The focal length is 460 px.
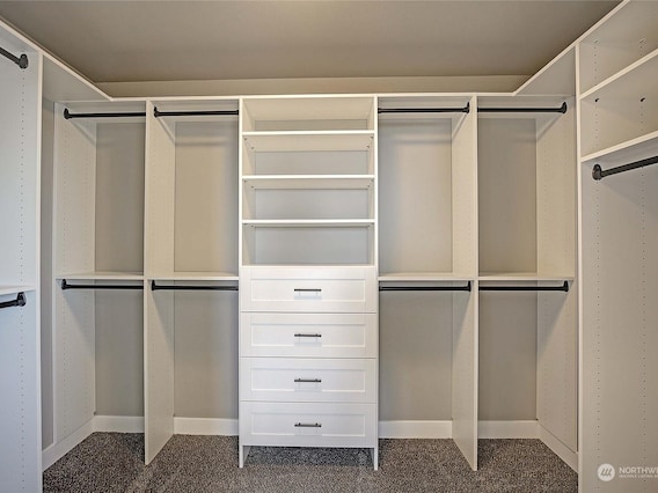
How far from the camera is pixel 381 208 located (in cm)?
302

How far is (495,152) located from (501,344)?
1239 mm

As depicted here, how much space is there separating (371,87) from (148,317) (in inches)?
78.4

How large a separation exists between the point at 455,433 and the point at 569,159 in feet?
5.82

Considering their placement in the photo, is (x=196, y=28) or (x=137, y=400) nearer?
(x=196, y=28)

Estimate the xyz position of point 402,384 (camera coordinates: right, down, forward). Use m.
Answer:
(0.48, 0.90, 3.02)

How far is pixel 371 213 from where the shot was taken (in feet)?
8.77

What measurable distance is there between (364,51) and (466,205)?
41.7 inches

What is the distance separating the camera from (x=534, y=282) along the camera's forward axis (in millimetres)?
3036

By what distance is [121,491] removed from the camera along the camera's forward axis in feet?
7.45

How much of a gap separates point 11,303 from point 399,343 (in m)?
2.15

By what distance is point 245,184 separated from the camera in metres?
2.63

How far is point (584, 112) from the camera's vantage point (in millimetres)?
2049

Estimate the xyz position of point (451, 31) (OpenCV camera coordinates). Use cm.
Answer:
(64, -112, 244)

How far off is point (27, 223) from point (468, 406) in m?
2.40

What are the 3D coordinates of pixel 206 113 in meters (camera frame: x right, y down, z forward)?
(-0.73, -0.79, 2.73)

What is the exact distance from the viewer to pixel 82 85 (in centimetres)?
240

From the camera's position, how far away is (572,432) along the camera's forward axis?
2.61 m

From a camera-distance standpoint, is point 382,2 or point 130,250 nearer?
point 382,2

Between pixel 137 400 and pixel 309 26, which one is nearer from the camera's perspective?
pixel 309 26

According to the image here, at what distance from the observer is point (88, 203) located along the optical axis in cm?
296
